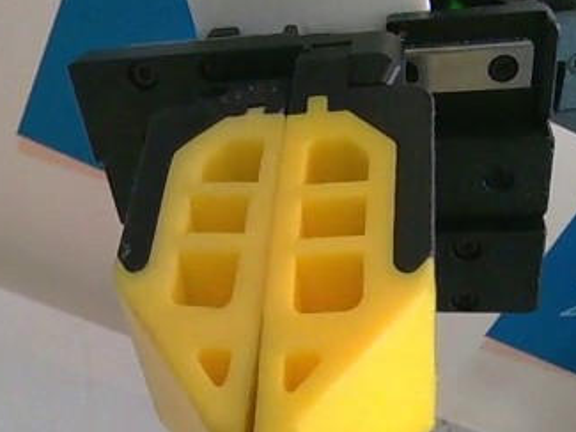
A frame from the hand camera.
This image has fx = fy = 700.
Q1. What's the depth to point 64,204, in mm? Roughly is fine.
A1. 702 millimeters

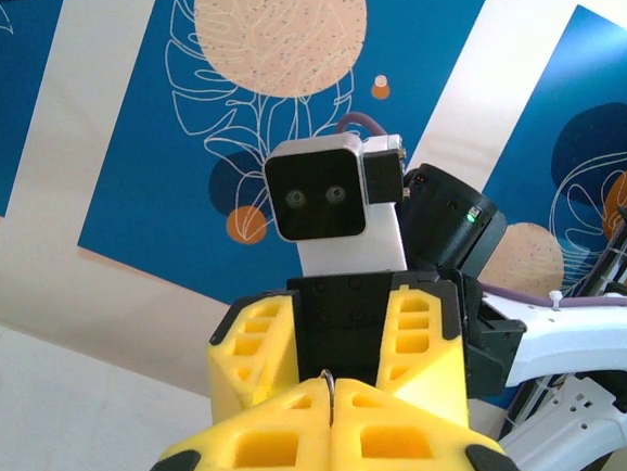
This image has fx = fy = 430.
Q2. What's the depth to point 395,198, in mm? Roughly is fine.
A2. 182 millimeters

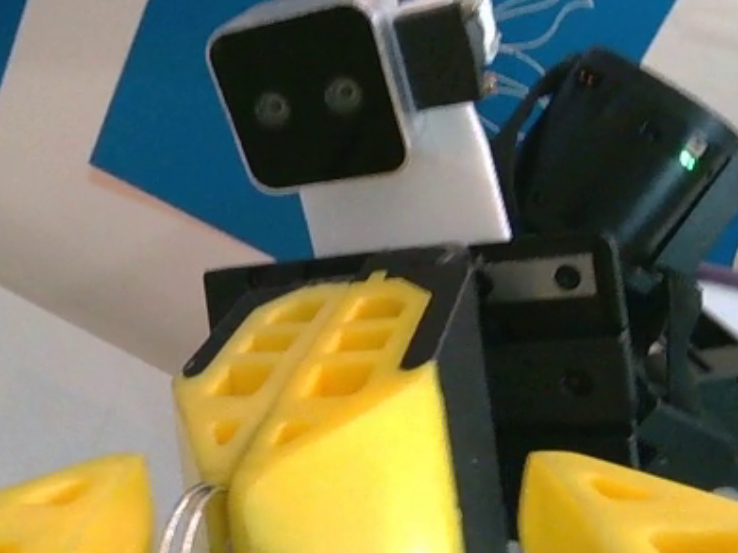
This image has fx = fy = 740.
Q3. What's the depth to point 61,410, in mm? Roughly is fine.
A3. 596 millimeters

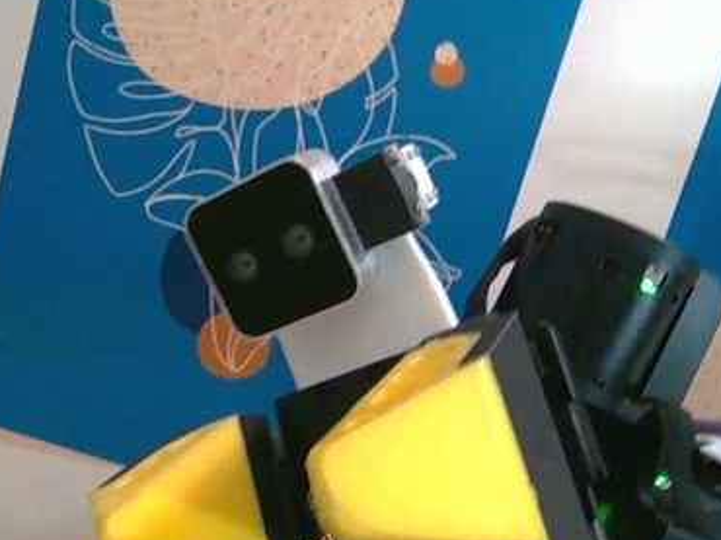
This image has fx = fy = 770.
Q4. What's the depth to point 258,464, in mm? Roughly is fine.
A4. 191 millimeters

